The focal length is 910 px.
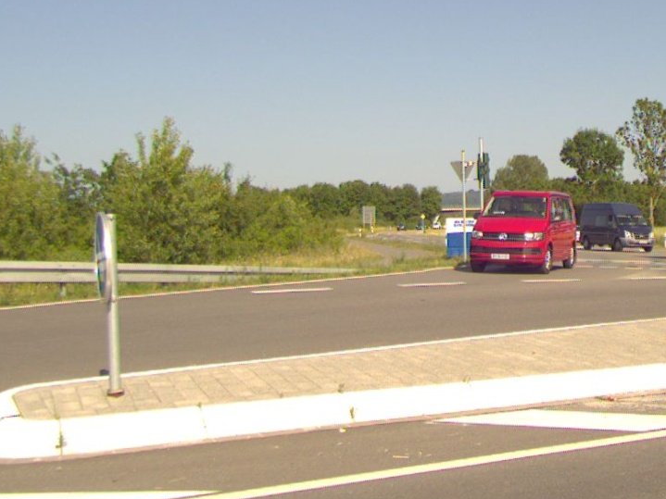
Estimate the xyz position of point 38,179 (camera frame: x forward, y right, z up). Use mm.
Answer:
(34119, -10152, 2425)

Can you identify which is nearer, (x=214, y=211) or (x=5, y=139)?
(x=5, y=139)

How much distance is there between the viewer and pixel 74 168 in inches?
1590

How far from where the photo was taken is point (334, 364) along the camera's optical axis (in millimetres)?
7502

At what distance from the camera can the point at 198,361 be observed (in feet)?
24.8

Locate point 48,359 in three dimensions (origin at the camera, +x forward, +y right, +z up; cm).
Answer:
(867, -247, -93)

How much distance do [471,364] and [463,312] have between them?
462 centimetres

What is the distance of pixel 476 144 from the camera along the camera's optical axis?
29450 mm

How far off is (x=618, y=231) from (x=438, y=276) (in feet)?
102

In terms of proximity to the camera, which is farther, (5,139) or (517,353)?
(5,139)

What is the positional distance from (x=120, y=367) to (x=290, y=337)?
2437mm

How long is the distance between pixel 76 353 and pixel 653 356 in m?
5.23

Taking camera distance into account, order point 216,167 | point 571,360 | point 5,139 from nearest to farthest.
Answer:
1. point 571,360
2. point 5,139
3. point 216,167

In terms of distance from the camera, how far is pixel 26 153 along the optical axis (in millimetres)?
38762

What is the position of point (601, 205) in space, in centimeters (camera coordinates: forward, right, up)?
(4776, 1450, 227)

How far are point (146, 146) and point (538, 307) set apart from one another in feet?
82.9

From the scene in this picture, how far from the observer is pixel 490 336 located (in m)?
8.66

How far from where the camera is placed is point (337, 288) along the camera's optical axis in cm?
1508

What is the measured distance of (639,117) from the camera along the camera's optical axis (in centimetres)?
7354

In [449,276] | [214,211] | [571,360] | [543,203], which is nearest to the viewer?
[571,360]

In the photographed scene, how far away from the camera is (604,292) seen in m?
14.6

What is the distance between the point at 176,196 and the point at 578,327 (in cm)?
2660

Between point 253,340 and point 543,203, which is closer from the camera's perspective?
point 253,340
